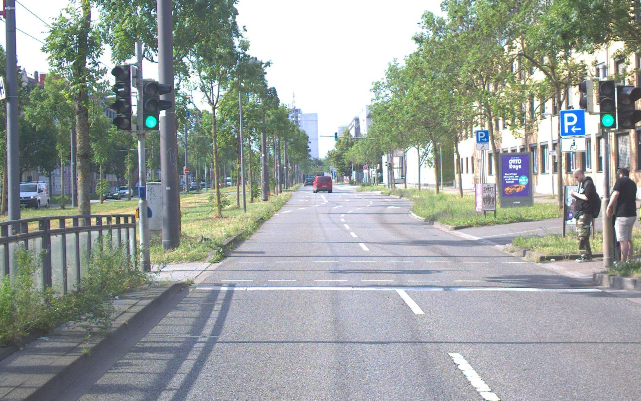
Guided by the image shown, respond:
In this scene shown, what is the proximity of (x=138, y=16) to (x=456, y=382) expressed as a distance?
20.1 meters

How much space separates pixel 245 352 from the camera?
10.8 m

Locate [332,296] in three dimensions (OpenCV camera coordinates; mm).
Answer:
(160, 1271, 15650)

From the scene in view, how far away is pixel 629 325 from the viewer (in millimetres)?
12639

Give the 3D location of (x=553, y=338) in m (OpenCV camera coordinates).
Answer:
(2.30, 1.36, 11.55)

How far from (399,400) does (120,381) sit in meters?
2.20

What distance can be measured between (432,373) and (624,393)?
5.06 feet

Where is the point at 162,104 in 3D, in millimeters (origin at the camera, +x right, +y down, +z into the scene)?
(-2586, -1562, 19248)

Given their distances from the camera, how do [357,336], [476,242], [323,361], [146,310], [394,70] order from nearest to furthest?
[323,361] < [357,336] < [146,310] < [476,242] < [394,70]

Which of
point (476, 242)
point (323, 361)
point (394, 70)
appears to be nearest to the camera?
point (323, 361)

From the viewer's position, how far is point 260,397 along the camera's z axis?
840cm

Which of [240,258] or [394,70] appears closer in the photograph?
[240,258]

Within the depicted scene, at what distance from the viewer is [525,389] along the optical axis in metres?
8.62

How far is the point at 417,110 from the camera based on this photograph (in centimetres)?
6680

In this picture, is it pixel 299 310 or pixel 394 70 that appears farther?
pixel 394 70

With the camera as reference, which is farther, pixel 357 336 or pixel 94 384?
pixel 357 336

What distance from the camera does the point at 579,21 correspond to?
89.8 feet

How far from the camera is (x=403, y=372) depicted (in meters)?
9.53

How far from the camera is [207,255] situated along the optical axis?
73.0ft

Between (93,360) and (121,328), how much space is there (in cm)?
165

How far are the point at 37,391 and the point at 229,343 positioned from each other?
3394mm

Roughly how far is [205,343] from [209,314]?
2.36 m

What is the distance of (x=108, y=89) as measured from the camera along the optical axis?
16.7 meters
